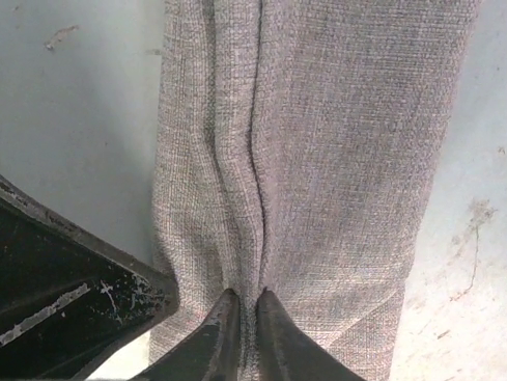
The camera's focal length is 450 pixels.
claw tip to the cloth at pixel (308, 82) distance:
7.1 centimeters
